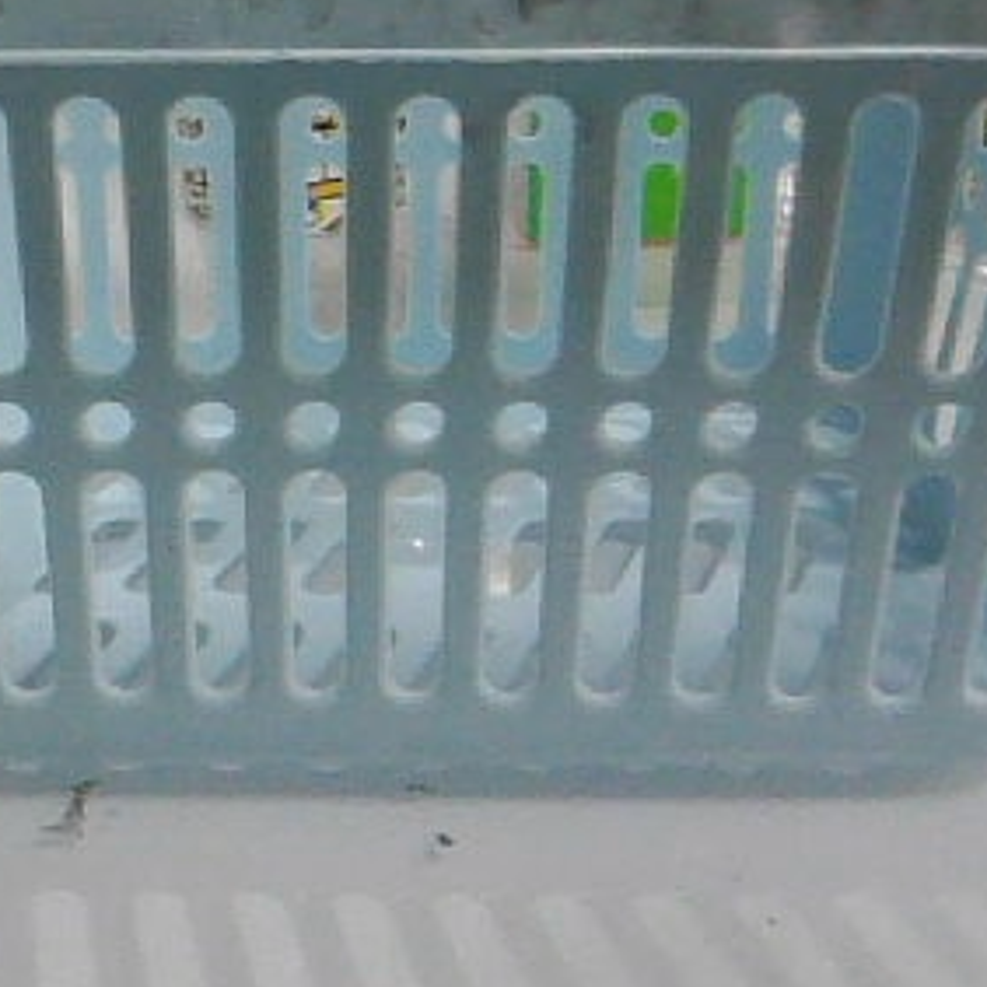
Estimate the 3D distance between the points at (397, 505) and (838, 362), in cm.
8.4
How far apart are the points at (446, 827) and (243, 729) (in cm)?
4.6
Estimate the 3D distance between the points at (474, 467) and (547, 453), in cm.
1.4
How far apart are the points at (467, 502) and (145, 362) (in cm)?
6.6
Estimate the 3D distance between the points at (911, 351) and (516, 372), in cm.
7.1
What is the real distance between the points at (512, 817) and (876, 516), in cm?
9.7
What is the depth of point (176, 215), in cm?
29.7
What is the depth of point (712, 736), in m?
0.34
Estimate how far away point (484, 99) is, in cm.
28.5
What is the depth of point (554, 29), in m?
0.26
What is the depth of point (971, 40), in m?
0.26
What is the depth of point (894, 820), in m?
0.35
